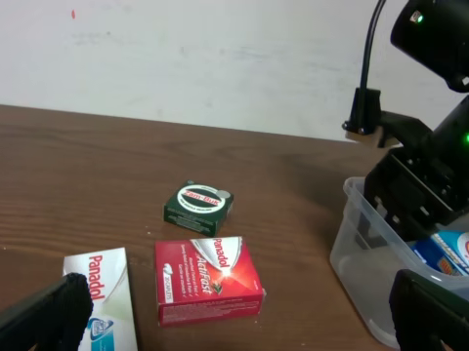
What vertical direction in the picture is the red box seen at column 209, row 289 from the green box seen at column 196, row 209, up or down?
down
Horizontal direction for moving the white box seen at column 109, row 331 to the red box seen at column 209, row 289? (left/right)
right
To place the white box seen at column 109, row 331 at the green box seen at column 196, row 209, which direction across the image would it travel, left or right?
right
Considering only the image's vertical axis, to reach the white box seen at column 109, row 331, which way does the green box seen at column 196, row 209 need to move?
down
